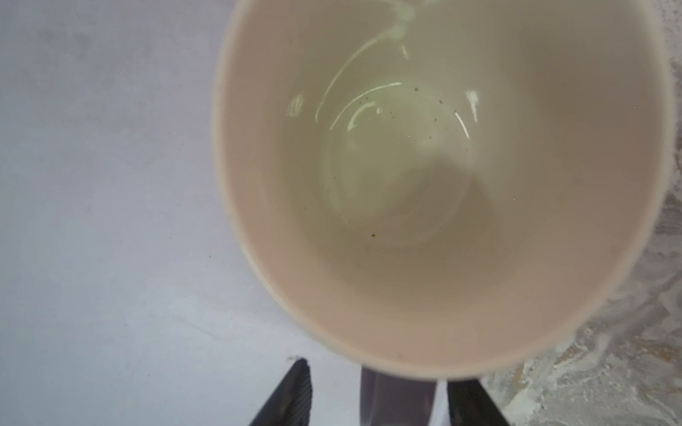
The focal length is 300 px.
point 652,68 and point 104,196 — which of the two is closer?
point 652,68

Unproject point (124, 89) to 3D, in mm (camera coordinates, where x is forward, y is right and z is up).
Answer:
(143, -93, 51)

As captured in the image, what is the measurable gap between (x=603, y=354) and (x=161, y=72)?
249 mm

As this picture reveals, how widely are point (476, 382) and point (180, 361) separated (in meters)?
0.132

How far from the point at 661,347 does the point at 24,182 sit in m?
0.314

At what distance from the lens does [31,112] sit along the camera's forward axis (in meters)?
0.146

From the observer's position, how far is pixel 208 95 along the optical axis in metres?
0.142

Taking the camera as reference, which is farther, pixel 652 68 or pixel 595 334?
pixel 595 334

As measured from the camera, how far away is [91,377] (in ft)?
0.503

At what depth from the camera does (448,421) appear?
0.474ft

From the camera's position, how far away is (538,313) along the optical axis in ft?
0.182

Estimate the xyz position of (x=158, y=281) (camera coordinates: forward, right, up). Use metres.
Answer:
(0.149, -0.081, -0.029)

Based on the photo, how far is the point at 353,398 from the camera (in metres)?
0.147

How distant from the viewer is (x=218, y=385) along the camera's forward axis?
5.93 inches

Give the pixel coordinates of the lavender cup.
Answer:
(438,152)

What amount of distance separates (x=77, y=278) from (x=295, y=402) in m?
0.127

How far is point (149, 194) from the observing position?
146 millimetres
